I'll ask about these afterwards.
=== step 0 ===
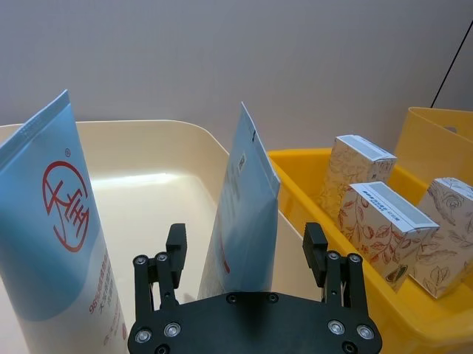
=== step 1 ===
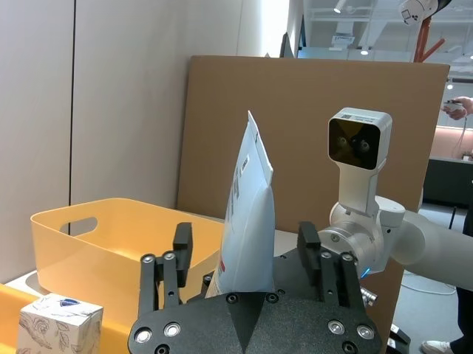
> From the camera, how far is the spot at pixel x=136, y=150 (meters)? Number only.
0.750
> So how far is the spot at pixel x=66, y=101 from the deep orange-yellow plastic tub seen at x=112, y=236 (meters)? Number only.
0.276
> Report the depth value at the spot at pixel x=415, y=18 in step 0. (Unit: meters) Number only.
0.423
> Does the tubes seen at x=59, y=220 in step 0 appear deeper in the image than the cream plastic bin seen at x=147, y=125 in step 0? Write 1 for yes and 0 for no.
0
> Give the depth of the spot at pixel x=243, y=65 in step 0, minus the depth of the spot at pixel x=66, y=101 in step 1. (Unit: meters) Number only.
-0.154
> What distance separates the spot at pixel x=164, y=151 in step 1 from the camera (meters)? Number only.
0.888
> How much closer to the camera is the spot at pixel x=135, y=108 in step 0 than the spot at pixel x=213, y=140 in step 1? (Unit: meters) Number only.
0.584
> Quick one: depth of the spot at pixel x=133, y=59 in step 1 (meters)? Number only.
0.680
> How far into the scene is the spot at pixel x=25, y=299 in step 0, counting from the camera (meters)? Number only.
0.099
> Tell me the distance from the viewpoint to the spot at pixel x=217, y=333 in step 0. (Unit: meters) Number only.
0.107
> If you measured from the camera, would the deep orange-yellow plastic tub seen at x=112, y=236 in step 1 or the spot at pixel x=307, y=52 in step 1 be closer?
deep orange-yellow plastic tub seen at x=112, y=236 in step 1
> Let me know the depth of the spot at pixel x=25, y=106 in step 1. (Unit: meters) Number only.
0.453
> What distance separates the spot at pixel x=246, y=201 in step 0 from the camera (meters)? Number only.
0.131
